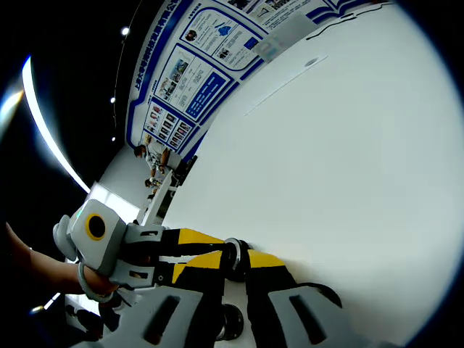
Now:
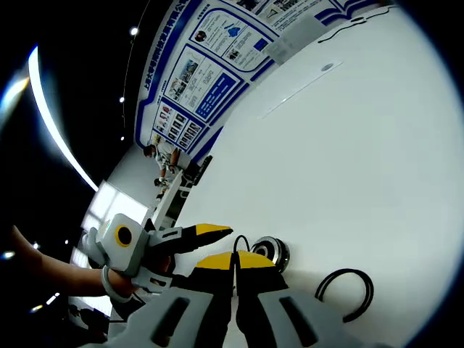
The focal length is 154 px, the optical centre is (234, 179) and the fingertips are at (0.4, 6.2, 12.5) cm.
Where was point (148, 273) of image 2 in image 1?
[127, 268]
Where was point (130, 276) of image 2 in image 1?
[106, 275]
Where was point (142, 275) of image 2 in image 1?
[119, 272]
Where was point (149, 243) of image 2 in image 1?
[126, 237]
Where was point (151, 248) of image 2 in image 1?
[128, 244]
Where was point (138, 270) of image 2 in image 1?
[113, 268]
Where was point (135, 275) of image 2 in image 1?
[110, 274]
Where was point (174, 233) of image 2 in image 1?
[154, 232]
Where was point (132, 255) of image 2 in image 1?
[105, 251]
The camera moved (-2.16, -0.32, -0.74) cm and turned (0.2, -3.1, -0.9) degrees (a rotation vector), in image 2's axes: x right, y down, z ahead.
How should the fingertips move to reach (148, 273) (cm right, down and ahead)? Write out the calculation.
In image 1: (127, 268)
Lens distortion: too large to triangulate
Estimated depth ≈ 14.2 cm
Right of the camera ≈ -10.7 cm
Down from the camera ≈ 11.8 cm
From the fingertips = (right, down, depth) − fingertips = (-10.7, 11.8, 14.2) − (0.4, 6.2, 12.5) = (-11.1, 5.6, 1.7) cm
Would the fingertips close on that exact spot? no
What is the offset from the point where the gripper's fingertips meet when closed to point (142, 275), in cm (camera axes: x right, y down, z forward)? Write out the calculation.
In image 1: (119, 272)
Lens distortion: too large to triangulate
Estimated depth ≈ 13.8 cm
Right of the camera ≈ -11.6 cm
Down from the camera ≈ 12.0 cm
From the fingertips = (right, down, depth) − fingertips = (-11.6, 12.0, 13.8) − (0.4, 6.2, 12.5) = (-12.0, 5.8, 1.3) cm
Would the fingertips close on that exact spot? no
